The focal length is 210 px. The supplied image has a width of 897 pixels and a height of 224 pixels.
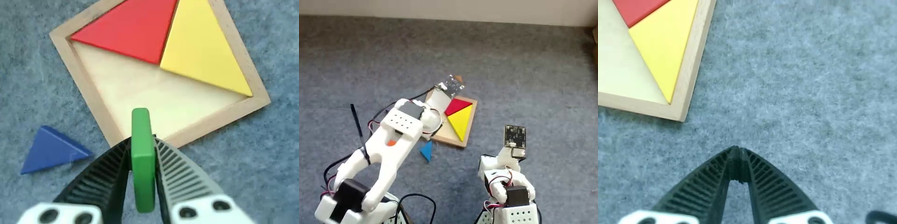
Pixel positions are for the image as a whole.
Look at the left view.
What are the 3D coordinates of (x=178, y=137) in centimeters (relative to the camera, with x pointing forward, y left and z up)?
(16.0, -2.2, -1.9)

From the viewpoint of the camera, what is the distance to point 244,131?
0.161m

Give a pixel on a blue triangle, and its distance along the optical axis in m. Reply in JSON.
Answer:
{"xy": [52, 149], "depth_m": 0.172}

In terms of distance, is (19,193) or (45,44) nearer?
(45,44)

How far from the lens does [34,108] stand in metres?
0.180

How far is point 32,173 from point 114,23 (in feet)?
0.481

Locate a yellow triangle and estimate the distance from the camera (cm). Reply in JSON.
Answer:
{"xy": [201, 51], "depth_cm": 14.8}

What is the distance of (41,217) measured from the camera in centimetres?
7.1

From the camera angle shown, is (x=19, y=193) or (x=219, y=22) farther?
(x=19, y=193)

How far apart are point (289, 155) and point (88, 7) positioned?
185 mm

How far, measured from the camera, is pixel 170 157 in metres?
0.105

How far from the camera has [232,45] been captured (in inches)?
5.75

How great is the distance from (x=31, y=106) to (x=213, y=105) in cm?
15.0

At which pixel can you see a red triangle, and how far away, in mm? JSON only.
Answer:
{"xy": [128, 28], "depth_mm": 152}

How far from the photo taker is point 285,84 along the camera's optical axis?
15.4cm

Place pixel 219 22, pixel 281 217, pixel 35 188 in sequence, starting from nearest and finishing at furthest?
pixel 219 22, pixel 281 217, pixel 35 188

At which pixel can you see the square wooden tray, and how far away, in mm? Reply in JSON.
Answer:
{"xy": [89, 95], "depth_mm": 164}

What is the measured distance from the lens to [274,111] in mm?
157

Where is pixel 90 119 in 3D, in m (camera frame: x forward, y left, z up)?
(0.174, 0.048, -0.006)

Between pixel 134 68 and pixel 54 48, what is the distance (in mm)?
67

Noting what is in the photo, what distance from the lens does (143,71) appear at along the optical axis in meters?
0.164
